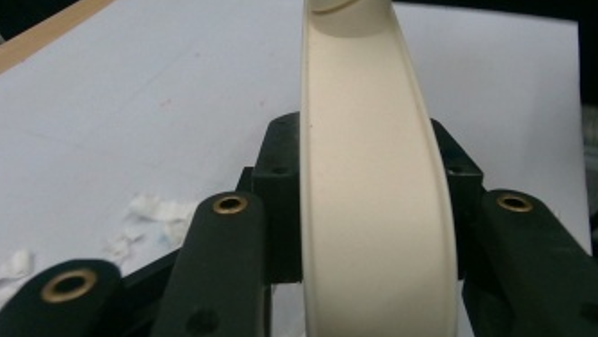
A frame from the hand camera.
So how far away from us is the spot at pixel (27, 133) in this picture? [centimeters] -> Around 32.3cm.
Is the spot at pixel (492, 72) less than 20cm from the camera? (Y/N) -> N.
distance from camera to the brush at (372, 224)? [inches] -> Around 2.7in.
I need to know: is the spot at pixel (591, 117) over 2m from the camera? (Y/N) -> N.
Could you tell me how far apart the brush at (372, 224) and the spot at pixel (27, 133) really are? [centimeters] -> Around 34.2cm.
